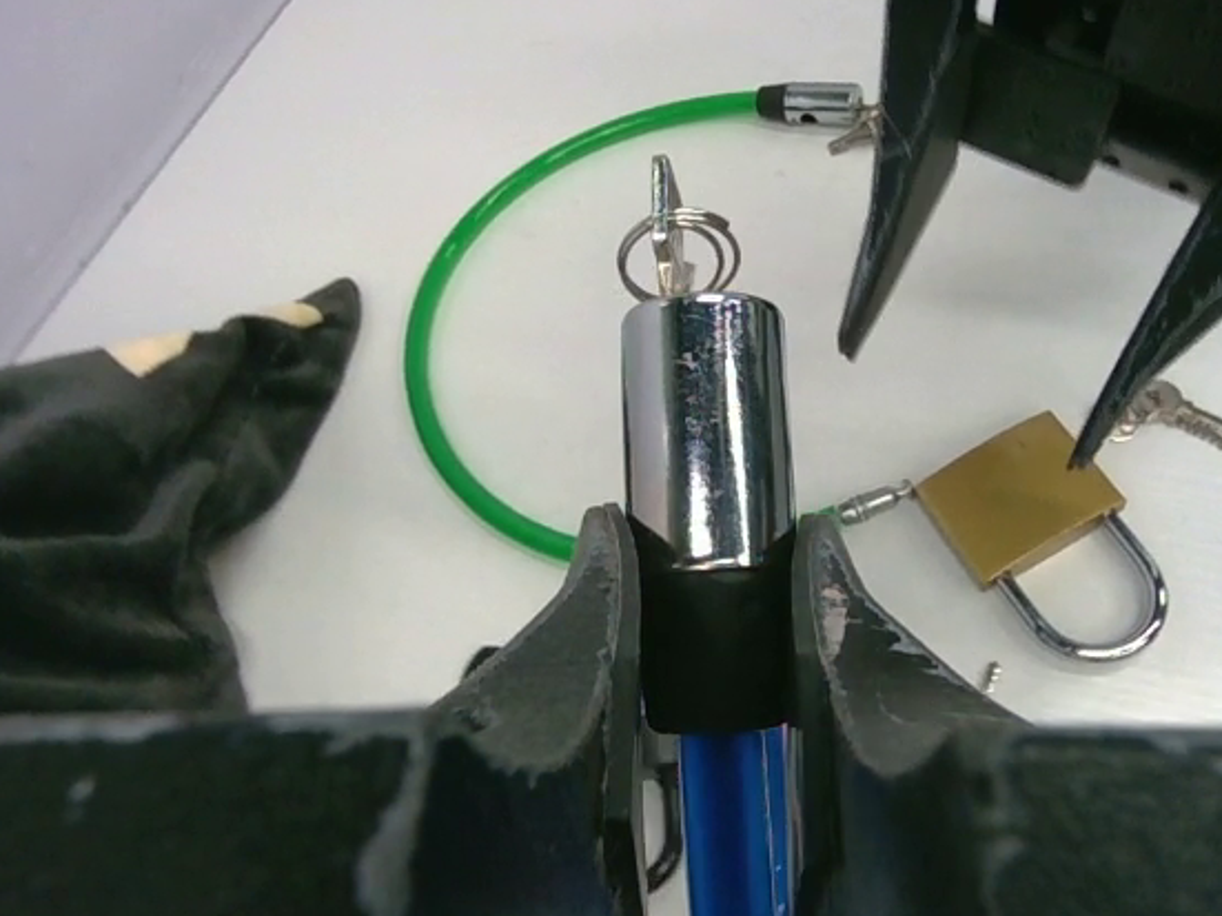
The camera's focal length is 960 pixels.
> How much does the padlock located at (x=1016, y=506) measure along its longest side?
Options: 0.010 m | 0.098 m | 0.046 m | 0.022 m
0.098 m
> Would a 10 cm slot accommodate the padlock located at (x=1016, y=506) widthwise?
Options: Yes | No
Yes
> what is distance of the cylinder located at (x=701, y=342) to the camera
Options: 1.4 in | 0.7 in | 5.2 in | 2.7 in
5.2 in
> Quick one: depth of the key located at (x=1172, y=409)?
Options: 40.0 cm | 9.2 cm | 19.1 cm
40.0 cm
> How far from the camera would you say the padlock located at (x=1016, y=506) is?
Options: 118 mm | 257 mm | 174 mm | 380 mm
380 mm
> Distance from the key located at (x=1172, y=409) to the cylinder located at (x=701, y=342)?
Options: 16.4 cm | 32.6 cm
32.6 cm
